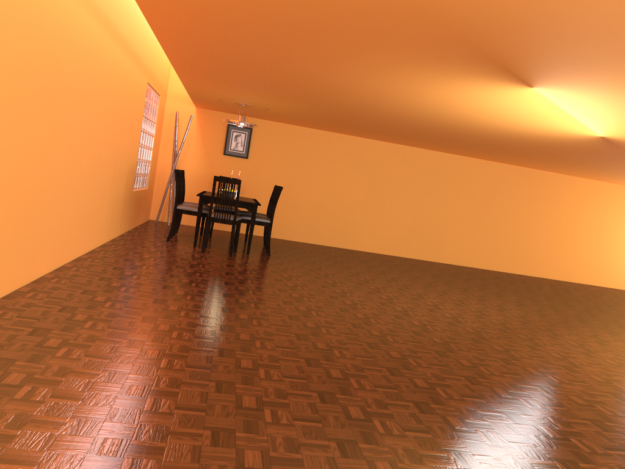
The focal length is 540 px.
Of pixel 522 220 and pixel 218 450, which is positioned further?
pixel 522 220

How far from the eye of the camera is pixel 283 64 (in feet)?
13.3

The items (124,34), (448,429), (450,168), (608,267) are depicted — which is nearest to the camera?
(448,429)

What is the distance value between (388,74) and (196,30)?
1.34 m

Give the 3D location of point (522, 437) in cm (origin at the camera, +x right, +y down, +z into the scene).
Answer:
(83, 80, 215)

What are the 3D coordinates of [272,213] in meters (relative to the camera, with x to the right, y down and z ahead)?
(-0.45, -0.24, 6.13)

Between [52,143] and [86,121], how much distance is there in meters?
0.70

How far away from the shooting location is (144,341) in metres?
2.54

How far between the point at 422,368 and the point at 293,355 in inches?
27.2

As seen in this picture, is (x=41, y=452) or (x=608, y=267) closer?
(x=41, y=452)

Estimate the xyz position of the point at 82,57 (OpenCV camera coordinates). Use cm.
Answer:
(-154, -119, 362)

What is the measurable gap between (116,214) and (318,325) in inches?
120

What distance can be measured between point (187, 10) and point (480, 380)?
2581 mm

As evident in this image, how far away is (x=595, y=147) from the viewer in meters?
5.53

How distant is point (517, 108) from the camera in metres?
4.25

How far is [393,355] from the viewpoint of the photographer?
2999 mm

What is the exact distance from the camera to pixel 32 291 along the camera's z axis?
3.08 metres

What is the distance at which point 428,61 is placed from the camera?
3.31m

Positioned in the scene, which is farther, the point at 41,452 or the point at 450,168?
the point at 450,168

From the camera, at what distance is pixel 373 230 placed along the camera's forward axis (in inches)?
331

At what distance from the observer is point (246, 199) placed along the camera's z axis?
634cm

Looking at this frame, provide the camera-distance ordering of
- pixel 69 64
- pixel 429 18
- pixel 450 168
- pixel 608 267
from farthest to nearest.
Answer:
pixel 608 267 > pixel 450 168 > pixel 69 64 > pixel 429 18

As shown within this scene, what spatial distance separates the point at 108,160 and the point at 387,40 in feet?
9.48
